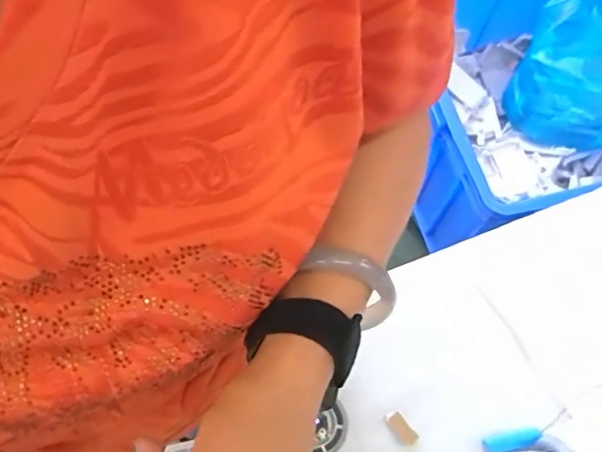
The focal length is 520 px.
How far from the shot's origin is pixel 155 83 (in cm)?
16.3

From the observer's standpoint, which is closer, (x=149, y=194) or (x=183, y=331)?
(x=149, y=194)

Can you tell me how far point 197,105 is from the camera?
16.9cm

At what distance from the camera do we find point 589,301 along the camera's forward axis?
21.19 inches

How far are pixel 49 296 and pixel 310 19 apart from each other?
0.468ft

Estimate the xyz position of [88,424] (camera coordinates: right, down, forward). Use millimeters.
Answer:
(-115, 108, 265)

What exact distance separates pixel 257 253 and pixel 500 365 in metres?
0.368

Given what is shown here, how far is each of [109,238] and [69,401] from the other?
82mm

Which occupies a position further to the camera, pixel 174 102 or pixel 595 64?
pixel 595 64

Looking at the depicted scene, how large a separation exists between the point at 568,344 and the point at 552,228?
0.141m

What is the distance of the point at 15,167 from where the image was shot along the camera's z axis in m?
0.155

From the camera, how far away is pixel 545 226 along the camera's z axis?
1.969 feet

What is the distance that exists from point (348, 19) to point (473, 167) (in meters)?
0.530

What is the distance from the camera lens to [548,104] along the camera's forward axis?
2.682 feet

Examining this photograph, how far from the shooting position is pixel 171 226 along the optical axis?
19.9 centimetres

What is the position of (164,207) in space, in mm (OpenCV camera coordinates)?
(-52, -7, 194)

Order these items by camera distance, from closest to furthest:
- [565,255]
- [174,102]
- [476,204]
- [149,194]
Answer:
1. [174,102]
2. [149,194]
3. [565,255]
4. [476,204]

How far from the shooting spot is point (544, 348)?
0.505 m

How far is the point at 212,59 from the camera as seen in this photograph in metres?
0.162

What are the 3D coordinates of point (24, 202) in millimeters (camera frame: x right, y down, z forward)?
(-93, -8, 166)

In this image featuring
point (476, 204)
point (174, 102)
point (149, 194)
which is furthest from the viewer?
point (476, 204)

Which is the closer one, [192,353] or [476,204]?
[192,353]

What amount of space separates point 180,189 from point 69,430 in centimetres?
16.1
